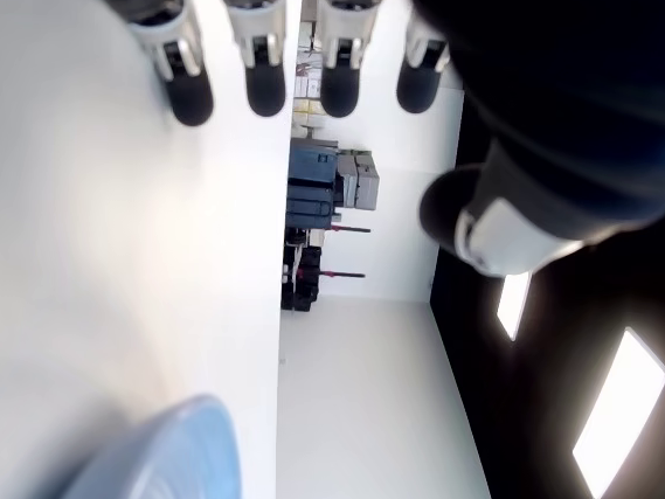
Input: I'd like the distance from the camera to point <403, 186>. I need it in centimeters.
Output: From the lens, point <403, 186> is about 571.7 cm away.
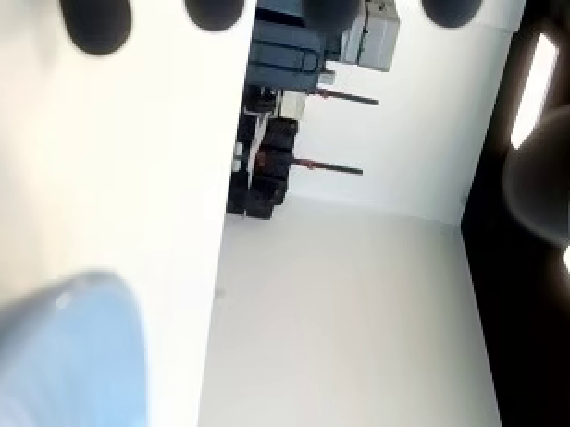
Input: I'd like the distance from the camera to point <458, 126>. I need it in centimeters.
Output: From the lens, point <458, 126> is about 616.8 cm away.
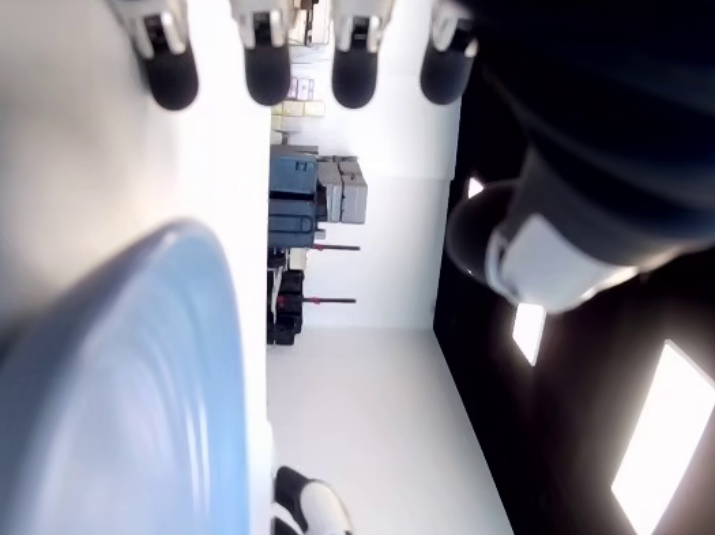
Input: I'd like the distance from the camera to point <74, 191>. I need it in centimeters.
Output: From the lens, point <74, 191> is about 9.7 cm away.
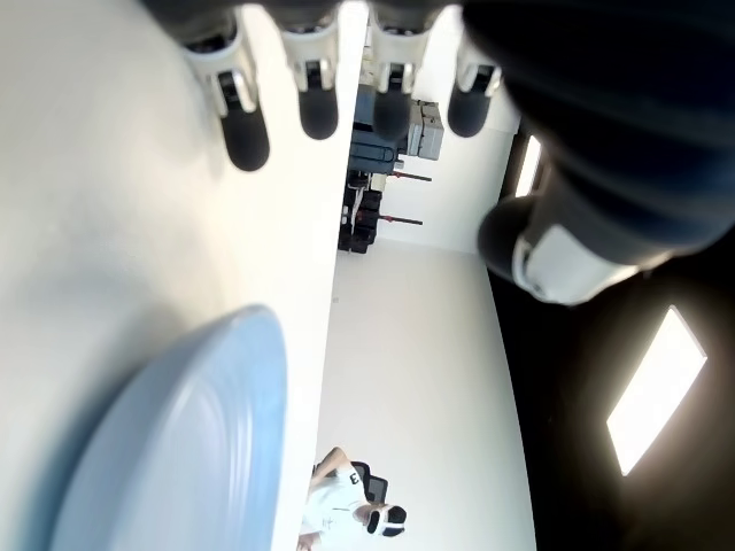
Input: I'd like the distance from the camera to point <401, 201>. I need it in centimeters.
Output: From the lens, point <401, 201> is about 629.9 cm away.
